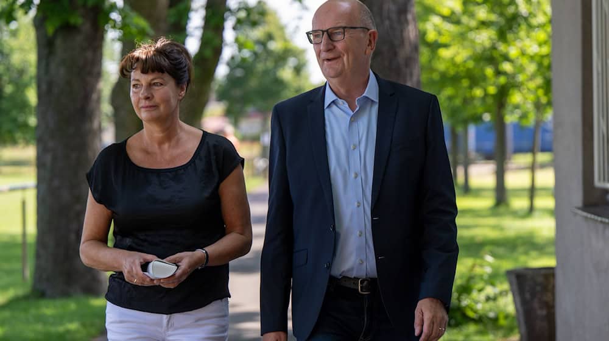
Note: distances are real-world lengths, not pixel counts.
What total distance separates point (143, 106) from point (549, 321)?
16.2 feet

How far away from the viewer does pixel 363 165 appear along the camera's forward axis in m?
3.54

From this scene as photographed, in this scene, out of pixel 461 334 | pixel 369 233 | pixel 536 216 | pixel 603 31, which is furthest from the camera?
pixel 536 216

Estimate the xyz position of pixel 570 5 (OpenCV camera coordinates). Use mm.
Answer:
(1824, -1128, 6402)

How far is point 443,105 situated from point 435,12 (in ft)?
14.7

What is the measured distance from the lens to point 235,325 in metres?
9.14

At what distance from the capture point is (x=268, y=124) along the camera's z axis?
201 ft

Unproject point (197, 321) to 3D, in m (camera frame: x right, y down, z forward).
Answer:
(-0.42, 0.59, 3.62)

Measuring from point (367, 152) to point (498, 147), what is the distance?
24926 millimetres

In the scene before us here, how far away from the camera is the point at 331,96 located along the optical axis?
3686 millimetres

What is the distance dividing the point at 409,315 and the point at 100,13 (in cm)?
834

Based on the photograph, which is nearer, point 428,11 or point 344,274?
point 344,274

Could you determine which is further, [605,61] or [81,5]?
[81,5]

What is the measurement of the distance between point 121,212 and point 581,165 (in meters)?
3.65

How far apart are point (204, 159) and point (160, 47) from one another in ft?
1.54

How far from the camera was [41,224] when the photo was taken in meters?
11.9

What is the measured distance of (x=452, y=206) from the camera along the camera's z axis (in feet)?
11.7

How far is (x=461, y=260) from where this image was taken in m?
15.5

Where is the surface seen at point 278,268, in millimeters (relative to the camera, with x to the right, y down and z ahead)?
(-103, 379, 3627)

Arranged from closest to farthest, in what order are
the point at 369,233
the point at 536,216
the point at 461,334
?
the point at 369,233, the point at 461,334, the point at 536,216

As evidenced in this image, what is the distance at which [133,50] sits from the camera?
368 centimetres

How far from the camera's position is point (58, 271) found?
1181cm

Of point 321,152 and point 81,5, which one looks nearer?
point 321,152
